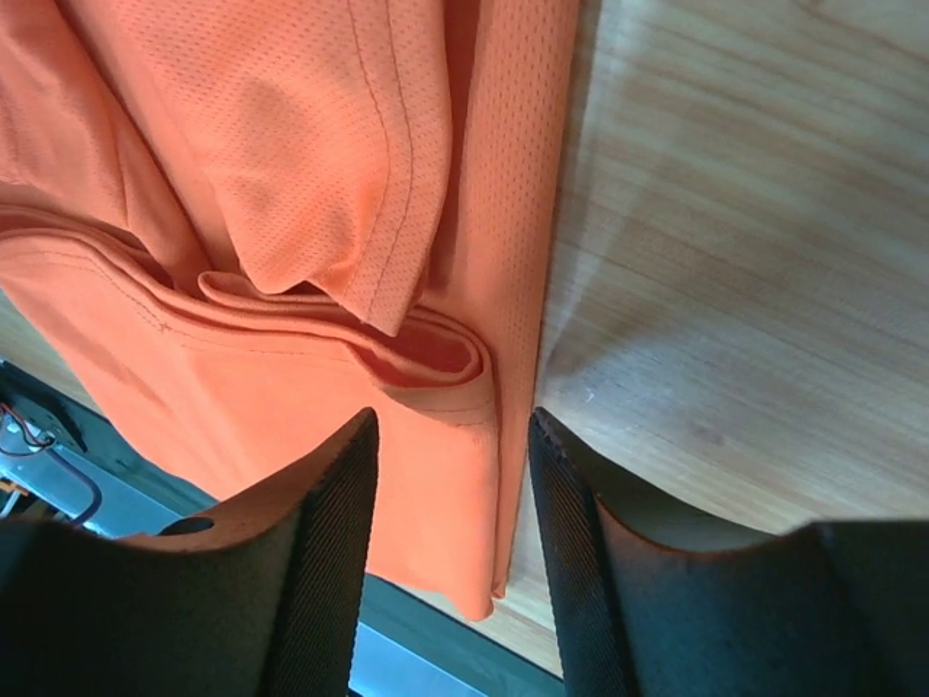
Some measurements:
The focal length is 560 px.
* **fingertip-to-orange cloth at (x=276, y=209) distance:** 6.9 cm.
